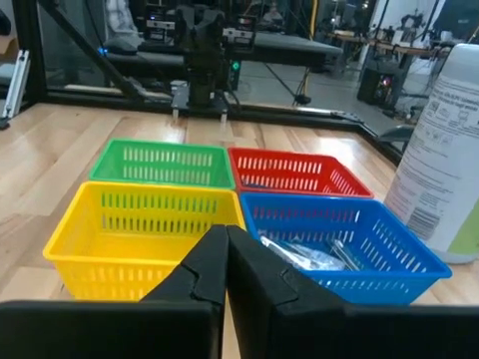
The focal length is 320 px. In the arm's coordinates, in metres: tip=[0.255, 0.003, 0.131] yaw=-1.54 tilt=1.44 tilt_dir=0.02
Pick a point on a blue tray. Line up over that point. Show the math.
Blue tray: pixel (312, 220)
Spot straight below the gripper: below the image
Offset right in the image: about 0.120 m
Offset up in the image: about 0.196 m
Image right, in the arm's axes = (cos(yaw), sin(yaw)) = (cos(-1.54), sin(-1.54)) = (0.031, -1.000)
Image up, in the arm's axes = (-sin(yaw), cos(yaw)) = (1.000, 0.031)
Move = offset right * image right + offset up * image up = 0.120 * (0.031, -1.000) + 0.196 * (1.000, 0.031) = (0.200, -0.114) m
New position = tip + move = (0.255, 0.003) + (0.200, -0.114) = (0.455, -0.111) m
Length of the move = sqrt(0.200^2 + (-0.114)^2) = 0.230 m
Lined up to begin with (within 0.02 m)? 0.230 >= 0.02, so no
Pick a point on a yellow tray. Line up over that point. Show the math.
Yellow tray: pixel (133, 225)
Spot straight below the gripper: below the image
Offset right in the image: about -0.068 m
Offset up in the image: about 0.187 m
Image right, in the arm's axes = (cos(yaw), sin(yaw)) = (cos(-1.54), sin(-1.54)) = (0.031, -1.000)
Image up, in the arm's axes = (-sin(yaw), cos(yaw)) = (1.000, 0.031)
Move = offset right * image right + offset up * image up = -0.068 * (0.031, -1.000) + 0.187 * (1.000, 0.031) = (0.185, 0.074) m
New position = tip + move = (0.255, 0.003) + (0.185, 0.074) = (0.440, 0.077) m
Length of the move = sqrt(0.185^2 + 0.074^2) = 0.199 m
Lined up to begin with (within 0.02 m)? 0.199 >= 0.02, so no
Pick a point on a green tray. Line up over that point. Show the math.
Green tray: pixel (135, 161)
Spot straight below the gripper: below the image
Offset right in the image: about -0.088 m
Offset up in the image: about 0.304 m
Image right, in the arm's axes = (cos(yaw), sin(yaw)) = (cos(-1.54), sin(-1.54)) = (0.031, -1.000)
Image up, in the arm's axes = (-sin(yaw), cos(yaw)) = (1.000, 0.031)
Move = offset right * image right + offset up * image up = -0.088 * (0.031, -1.000) + 0.304 * (1.000, 0.031) = (0.301, 0.097) m
New position = tip + move = (0.255, 0.003) + (0.301, 0.097) = (0.556, 0.100) m
Length of the move = sqrt(0.301^2 + 0.097^2) = 0.316 m
Lined up to begin with (within 0.02 m)? 0.316 >= 0.02, so no
